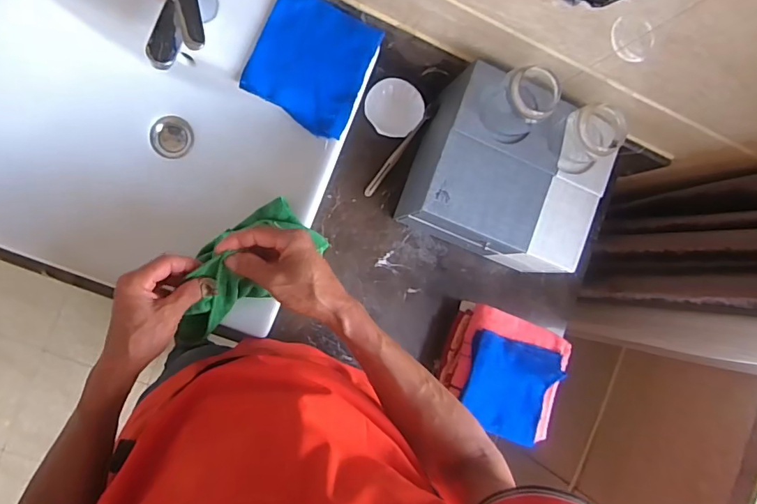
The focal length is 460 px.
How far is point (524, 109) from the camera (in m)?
0.57
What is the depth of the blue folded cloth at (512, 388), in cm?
70.2
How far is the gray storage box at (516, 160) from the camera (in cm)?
71.4
